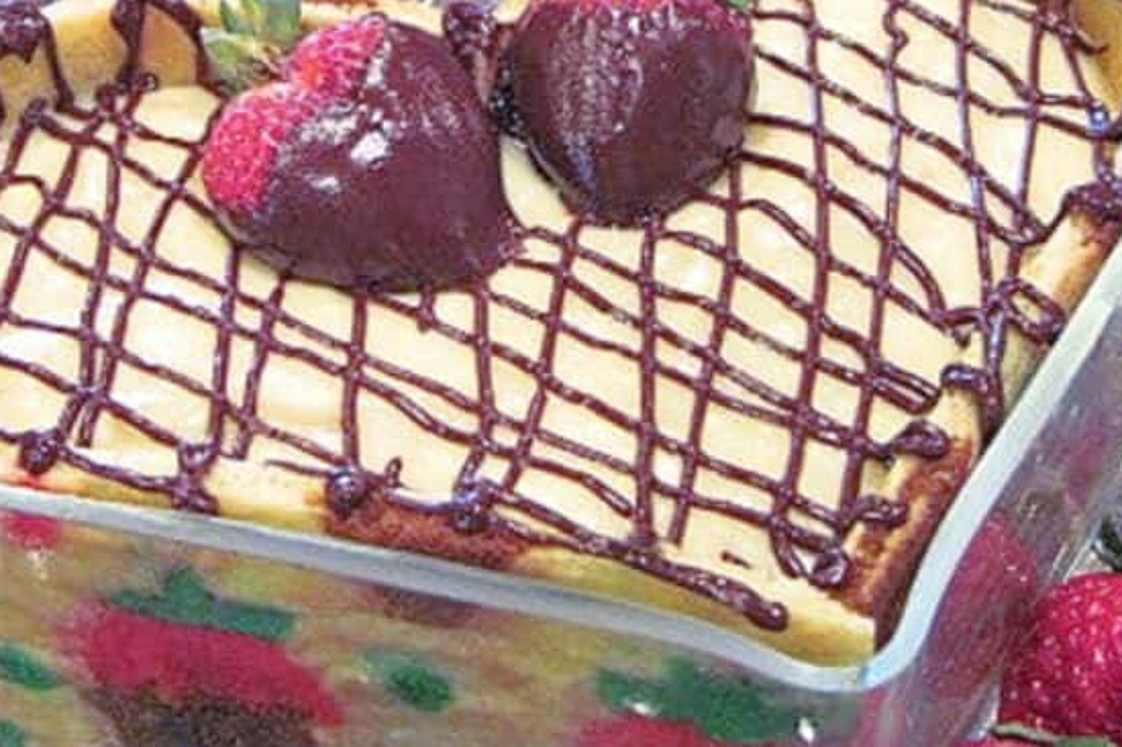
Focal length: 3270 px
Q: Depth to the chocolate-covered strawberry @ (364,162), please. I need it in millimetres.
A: ~512 mm
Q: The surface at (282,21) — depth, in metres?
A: ~0.540 m
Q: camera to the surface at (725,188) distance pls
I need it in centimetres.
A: ~53.6 cm
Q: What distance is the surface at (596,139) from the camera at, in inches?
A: ~20.7 in
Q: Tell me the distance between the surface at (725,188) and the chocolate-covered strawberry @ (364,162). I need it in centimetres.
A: ~6.3 cm
